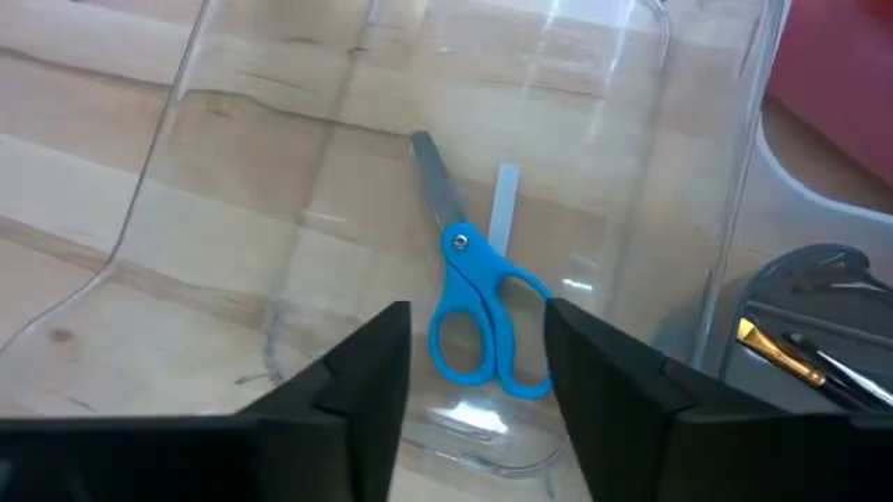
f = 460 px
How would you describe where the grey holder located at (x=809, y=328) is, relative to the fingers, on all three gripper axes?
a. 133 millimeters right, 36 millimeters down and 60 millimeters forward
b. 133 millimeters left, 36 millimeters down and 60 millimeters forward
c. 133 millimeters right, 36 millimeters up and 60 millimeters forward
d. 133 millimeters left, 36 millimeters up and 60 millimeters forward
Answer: a
